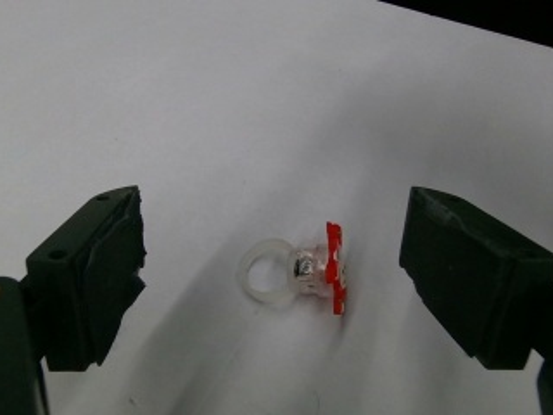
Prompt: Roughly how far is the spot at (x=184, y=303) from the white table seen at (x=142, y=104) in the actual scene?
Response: 10.2 cm

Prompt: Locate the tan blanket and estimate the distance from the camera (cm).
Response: This image doesn't seem to have a tan blanket in it.

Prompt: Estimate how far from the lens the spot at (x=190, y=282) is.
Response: 12.3 cm

